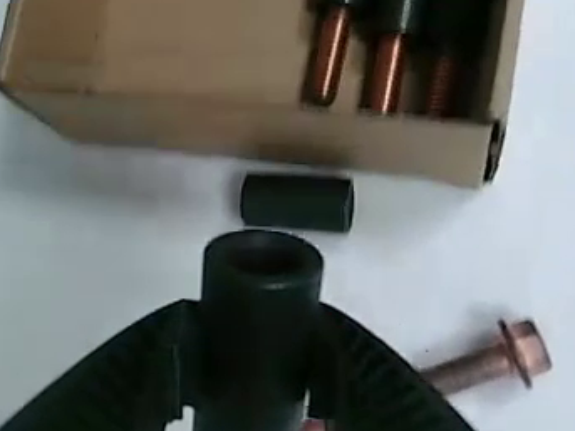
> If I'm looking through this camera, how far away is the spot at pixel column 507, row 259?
0.228 m
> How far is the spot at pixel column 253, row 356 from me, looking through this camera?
0.125 m
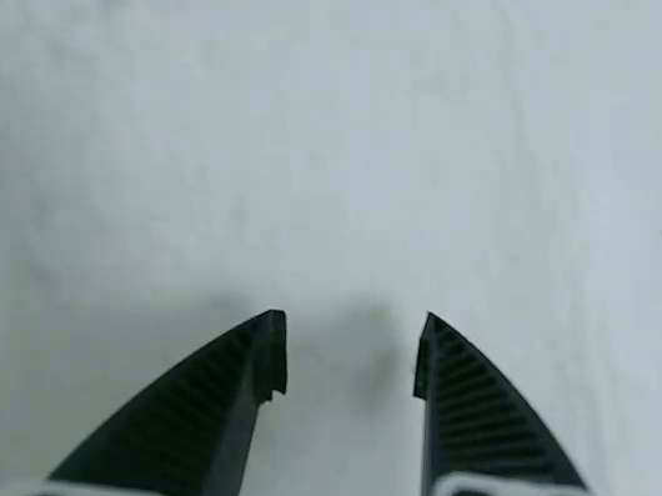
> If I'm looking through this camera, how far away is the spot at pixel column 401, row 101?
0.142 m
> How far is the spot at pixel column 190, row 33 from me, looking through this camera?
0.144 m
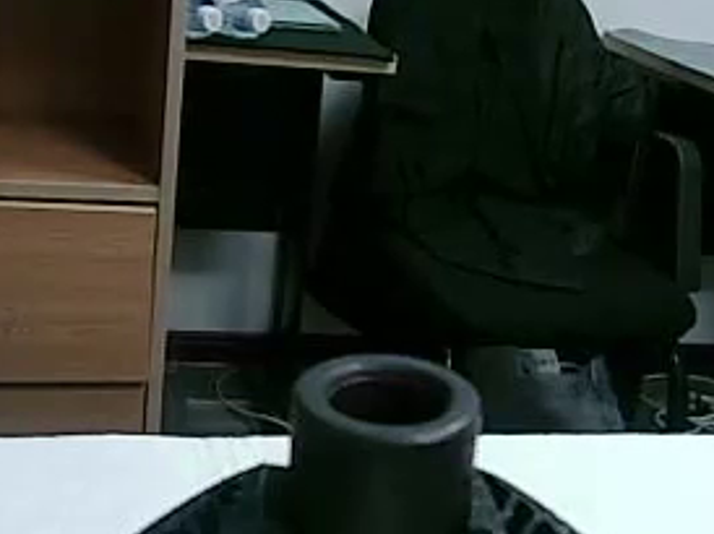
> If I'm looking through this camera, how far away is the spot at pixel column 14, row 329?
1.211 m
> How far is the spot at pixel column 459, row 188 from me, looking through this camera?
1.773 m
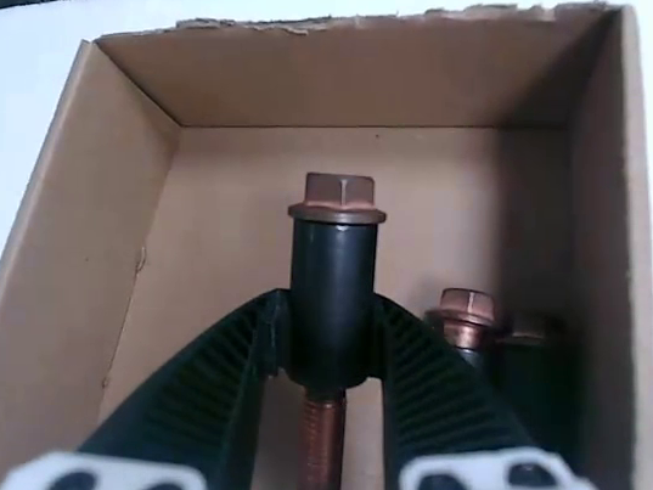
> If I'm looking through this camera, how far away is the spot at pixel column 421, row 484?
0.077 m
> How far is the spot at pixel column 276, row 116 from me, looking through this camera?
0.206 m
